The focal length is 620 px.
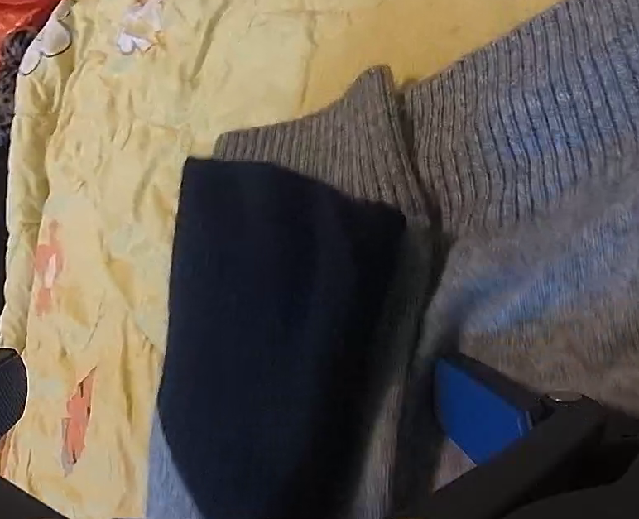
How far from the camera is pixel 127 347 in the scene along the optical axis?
0.347 m

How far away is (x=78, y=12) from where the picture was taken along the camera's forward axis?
0.597 m

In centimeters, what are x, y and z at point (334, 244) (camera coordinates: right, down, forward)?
(0.4, -0.4, 16.5)

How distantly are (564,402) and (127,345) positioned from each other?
29.7 cm

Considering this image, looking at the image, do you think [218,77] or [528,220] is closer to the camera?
[528,220]

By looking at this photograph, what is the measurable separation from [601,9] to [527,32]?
0.024 metres

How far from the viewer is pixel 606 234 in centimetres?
12.9

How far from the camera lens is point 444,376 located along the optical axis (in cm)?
12.8

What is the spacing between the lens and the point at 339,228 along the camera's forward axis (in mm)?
166

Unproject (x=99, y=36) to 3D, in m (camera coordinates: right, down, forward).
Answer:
(-0.208, -0.214, 0.537)

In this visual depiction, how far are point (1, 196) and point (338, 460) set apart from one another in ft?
2.125

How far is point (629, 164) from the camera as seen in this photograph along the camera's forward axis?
0.418 feet

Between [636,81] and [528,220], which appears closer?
[636,81]

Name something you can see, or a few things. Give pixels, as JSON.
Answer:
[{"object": "navy cuff", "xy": [280, 336]}]

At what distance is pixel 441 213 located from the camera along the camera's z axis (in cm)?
16.7

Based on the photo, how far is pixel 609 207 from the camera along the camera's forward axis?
0.129 metres

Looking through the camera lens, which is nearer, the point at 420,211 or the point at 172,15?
the point at 420,211

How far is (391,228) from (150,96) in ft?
0.907
